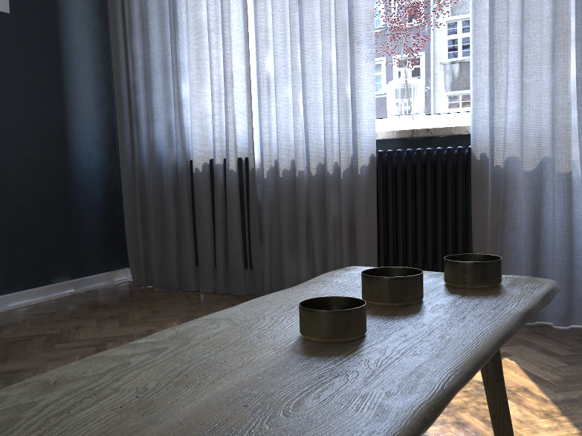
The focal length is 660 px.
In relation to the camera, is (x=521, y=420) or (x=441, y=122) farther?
(x=441, y=122)

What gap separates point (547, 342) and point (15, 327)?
2299 mm

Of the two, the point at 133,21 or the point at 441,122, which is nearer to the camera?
the point at 441,122

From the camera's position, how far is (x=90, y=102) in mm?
3927

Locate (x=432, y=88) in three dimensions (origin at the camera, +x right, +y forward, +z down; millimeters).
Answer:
(697, 3319, -639)

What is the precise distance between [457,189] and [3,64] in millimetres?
2373

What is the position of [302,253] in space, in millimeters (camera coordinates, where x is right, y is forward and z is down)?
(58, 3272, 178)

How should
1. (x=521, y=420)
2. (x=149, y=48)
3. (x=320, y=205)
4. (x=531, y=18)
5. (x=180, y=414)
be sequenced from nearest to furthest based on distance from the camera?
(x=180, y=414)
(x=521, y=420)
(x=531, y=18)
(x=320, y=205)
(x=149, y=48)

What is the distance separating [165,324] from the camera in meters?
2.95

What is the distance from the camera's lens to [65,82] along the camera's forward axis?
3763mm

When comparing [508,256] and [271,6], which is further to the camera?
[271,6]

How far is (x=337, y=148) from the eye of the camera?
3.17 m

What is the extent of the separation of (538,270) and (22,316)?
2.42m

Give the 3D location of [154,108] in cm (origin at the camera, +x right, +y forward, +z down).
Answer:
(-78, 376, -62)

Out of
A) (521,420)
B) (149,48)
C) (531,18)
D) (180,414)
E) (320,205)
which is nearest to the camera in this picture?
(180,414)

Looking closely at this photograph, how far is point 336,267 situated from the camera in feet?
10.6

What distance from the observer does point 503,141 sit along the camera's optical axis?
2.76 metres

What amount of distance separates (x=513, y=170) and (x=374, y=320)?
229cm

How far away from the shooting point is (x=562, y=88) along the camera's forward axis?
8.61ft

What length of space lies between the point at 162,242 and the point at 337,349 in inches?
132

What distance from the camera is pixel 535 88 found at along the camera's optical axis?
269 cm

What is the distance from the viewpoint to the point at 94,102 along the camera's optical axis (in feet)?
13.0

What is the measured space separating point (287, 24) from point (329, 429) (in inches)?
120
